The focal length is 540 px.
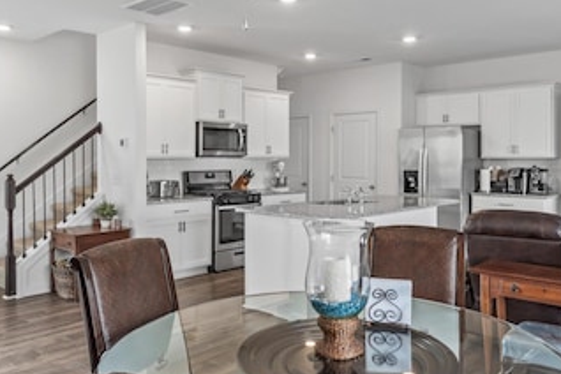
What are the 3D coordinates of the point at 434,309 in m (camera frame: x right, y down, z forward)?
(0.64, 0.50, 2.22)

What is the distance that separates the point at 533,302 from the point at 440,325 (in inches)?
56.3

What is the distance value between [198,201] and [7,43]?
2752mm

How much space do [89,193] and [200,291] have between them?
6.92ft

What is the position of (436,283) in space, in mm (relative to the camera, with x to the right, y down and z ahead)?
(700, 428, 2397)

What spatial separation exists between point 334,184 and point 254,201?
1.88 metres

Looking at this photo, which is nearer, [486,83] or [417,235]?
[417,235]

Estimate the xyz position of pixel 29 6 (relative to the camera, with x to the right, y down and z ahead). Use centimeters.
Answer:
(-214, -154, 455)

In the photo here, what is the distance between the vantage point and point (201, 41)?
601 centimetres

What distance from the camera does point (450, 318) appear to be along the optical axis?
2.10 m

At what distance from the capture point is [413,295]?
7.96 ft

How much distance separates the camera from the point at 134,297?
2027mm

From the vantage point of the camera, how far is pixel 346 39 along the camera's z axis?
19.0 ft

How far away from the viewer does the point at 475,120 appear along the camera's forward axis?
6.81m

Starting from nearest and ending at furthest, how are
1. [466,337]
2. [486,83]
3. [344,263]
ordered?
1. [344,263]
2. [466,337]
3. [486,83]

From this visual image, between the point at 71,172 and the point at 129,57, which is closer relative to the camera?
the point at 129,57

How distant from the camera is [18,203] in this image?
20.1 ft

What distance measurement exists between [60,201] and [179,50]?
228 centimetres

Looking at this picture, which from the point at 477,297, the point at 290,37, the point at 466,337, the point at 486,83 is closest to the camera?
the point at 466,337

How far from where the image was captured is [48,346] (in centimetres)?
381

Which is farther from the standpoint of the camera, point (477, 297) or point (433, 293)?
point (477, 297)

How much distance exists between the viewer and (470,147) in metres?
6.75

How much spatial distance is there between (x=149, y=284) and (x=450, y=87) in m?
6.29
